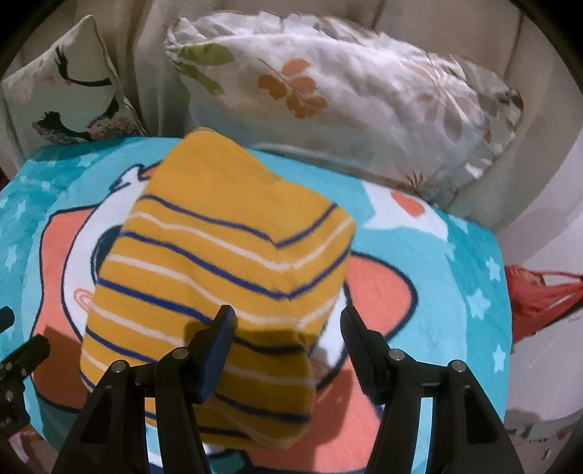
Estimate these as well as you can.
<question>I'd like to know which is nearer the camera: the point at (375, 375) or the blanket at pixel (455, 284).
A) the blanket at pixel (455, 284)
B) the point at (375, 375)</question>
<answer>B</answer>
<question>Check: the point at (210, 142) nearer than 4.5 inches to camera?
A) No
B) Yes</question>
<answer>A</answer>
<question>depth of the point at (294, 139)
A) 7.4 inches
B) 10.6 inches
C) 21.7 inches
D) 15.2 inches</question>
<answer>B</answer>
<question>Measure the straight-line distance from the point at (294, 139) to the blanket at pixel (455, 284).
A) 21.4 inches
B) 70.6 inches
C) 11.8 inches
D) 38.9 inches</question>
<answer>C</answer>
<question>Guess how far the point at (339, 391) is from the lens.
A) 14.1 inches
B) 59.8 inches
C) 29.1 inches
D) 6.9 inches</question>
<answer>D</answer>
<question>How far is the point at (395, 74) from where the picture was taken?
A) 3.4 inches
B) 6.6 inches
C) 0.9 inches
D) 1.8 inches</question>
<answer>B</answer>
